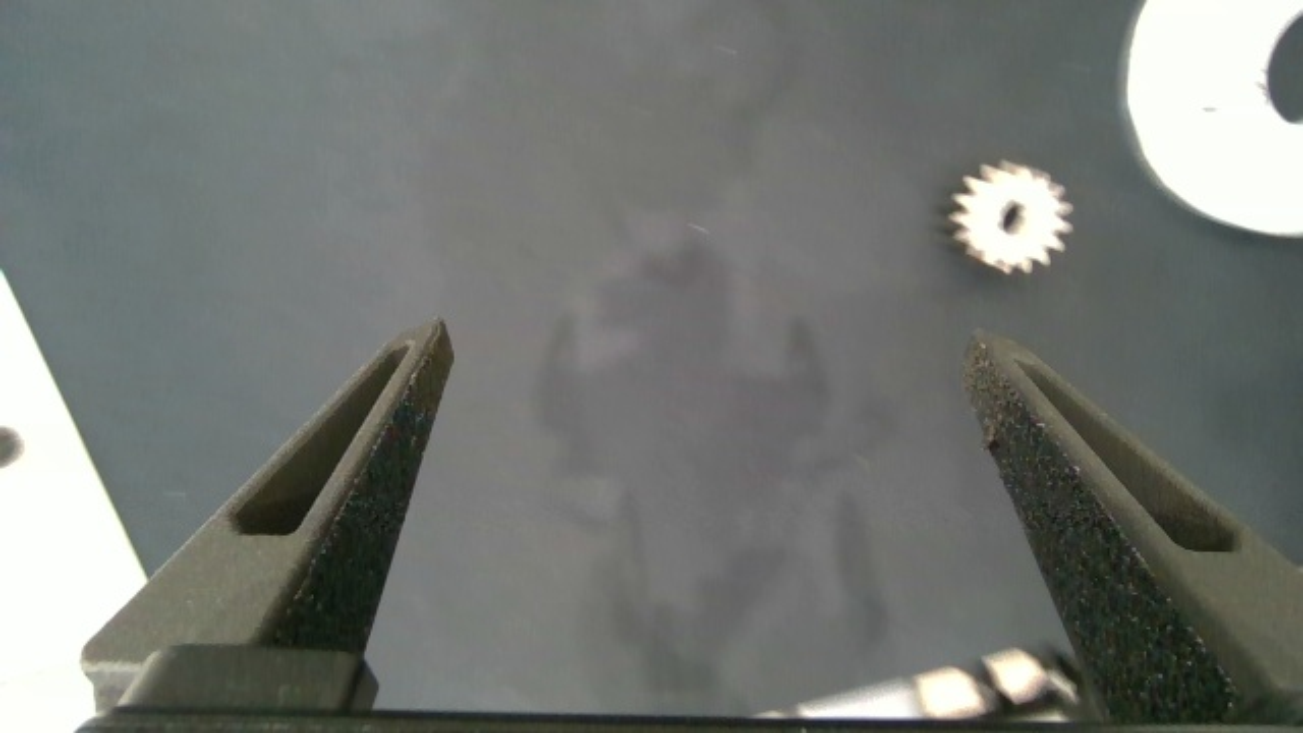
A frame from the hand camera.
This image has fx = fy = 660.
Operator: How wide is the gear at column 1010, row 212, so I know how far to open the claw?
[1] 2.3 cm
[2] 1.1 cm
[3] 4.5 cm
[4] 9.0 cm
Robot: [3] 4.5 cm
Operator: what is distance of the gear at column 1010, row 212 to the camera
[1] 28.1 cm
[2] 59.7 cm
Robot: [1] 28.1 cm
